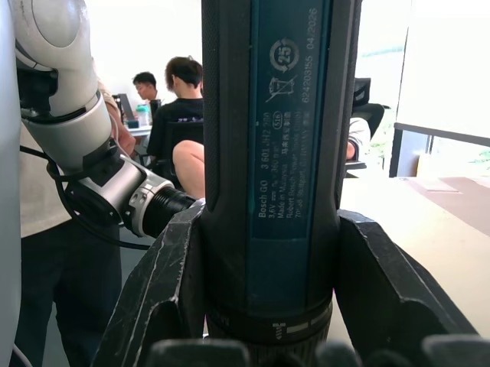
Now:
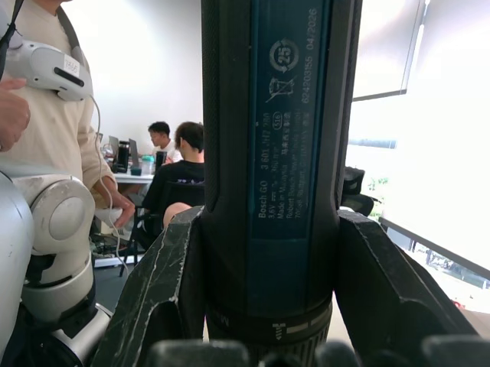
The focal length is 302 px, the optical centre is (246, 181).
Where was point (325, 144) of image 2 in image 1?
on the gripper
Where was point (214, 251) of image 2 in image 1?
on the gripper
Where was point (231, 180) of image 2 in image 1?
on the gripper
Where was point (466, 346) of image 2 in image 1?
on the gripper
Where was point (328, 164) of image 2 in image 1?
on the gripper
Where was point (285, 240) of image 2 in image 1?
on the gripper
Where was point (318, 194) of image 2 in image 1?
on the gripper
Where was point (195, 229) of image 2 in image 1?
on the gripper
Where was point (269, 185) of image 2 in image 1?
moved
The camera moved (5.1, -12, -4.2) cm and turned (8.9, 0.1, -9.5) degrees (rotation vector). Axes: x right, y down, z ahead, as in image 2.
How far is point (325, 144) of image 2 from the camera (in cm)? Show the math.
Match in image 1: it moves with the camera, so can't triangulate
Depth ≈ 6.6 cm
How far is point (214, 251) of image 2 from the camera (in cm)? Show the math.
Match in image 1: it moves with the camera, so can't triangulate
Depth ≈ 7.6 cm
